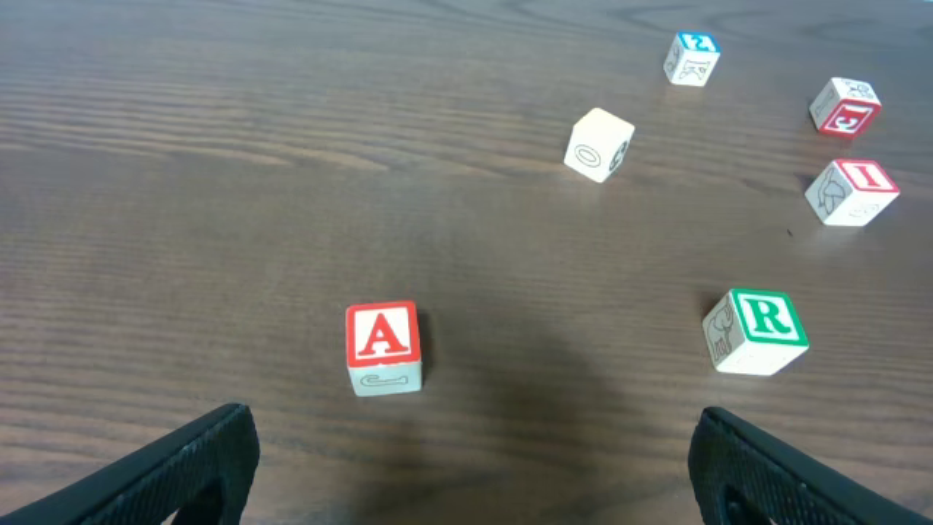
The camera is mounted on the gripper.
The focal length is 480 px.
The red-and-white block at (847, 104) right or left of gripper?
=> right
Gripper fingertips to the cube at (853, 188), straight line: at most 200 millimeters? (Y/N)
=> N
Take the red-and-white block at (847, 104) as the reference point: in the frame, is the cube at (853, 188) up or down from it?
=> down
Advancing 600 millimeters: do the gripper fingertips stop short of the red-and-white block at (847, 104)? (Y/N)
=> N
